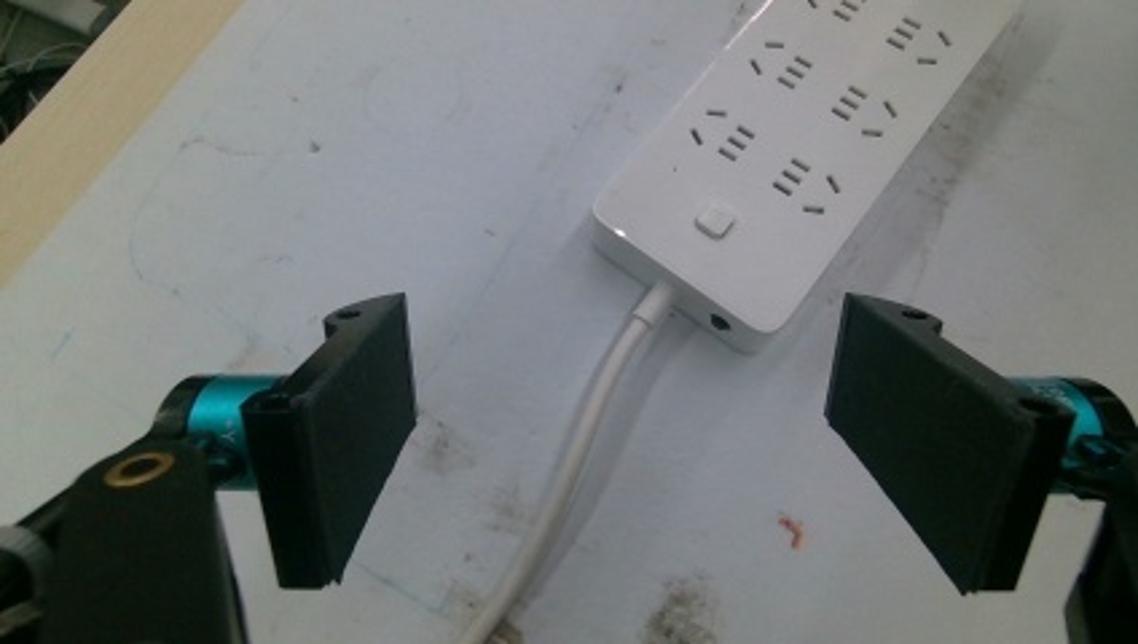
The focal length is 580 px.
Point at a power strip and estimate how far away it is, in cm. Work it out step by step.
Location: (734, 207)
Edge pixels: (720, 60), (886, 183)
Apparent span = sqrt((886 - 720)**2 + (183 - 60)**2) = 207 px
True span ~ 8.3 cm
Distance = focal length * true span / apparent span = 580 * 8.3 / 207 = 23.3 cm
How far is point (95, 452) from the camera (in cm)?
24.6
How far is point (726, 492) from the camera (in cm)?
22.1
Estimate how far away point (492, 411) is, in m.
0.237
